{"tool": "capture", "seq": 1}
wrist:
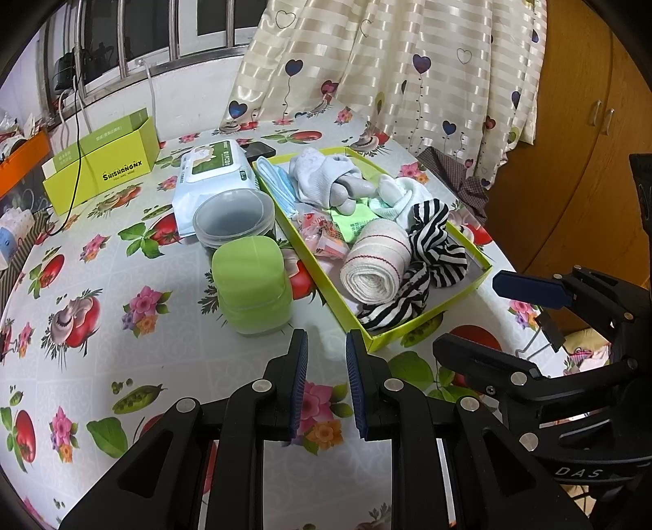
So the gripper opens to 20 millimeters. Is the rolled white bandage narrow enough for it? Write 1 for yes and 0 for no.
0

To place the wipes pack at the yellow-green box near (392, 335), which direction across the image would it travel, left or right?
Right

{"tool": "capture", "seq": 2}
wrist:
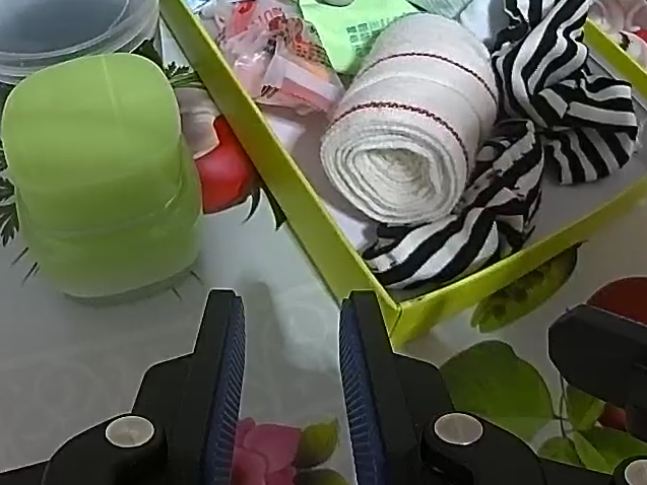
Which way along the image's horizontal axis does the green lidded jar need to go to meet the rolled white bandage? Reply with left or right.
Right

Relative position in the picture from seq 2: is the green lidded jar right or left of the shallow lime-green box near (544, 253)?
Left

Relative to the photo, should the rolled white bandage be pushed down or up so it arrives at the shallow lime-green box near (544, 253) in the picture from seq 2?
Down

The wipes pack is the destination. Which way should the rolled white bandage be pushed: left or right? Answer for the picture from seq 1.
Left

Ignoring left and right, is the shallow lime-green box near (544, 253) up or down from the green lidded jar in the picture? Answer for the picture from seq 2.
Down

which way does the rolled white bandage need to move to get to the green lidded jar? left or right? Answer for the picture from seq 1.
Left

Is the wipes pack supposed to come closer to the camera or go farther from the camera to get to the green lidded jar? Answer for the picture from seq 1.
Closer

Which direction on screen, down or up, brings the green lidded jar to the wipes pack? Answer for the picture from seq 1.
Up

